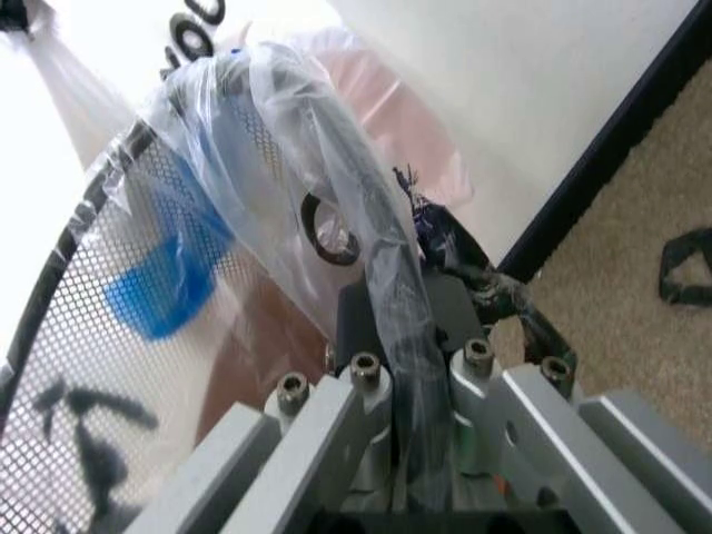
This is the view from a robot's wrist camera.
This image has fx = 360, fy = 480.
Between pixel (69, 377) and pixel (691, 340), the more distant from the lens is pixel (691, 340).
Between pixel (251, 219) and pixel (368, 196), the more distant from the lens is pixel (251, 219).
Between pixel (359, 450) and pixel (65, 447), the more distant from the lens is pixel (65, 447).
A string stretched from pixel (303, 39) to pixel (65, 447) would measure 253 millimeters.
